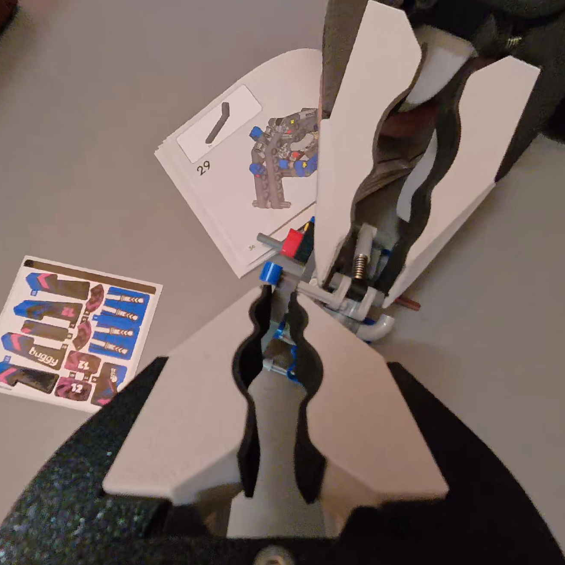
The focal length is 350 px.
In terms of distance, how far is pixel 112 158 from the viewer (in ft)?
0.78

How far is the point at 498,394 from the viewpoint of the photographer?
191mm

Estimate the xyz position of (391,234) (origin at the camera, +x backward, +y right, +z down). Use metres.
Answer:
(-0.225, 0.068, -0.027)

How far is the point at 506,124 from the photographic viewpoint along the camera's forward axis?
0.14 meters

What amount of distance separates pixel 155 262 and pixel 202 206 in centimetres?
4.7

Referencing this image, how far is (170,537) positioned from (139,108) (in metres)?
0.27

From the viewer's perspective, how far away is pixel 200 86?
10.22 inches

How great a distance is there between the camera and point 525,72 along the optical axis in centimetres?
14.2

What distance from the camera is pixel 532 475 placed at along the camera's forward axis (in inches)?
6.90

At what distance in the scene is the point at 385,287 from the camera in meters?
0.15

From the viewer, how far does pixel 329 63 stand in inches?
5.50

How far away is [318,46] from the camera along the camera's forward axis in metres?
0.28

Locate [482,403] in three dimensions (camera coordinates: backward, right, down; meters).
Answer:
(-0.188, 0.112, 0.070)

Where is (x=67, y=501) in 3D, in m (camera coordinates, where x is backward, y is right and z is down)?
(-0.056, -0.039, 0.040)

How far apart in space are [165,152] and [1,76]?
128 mm
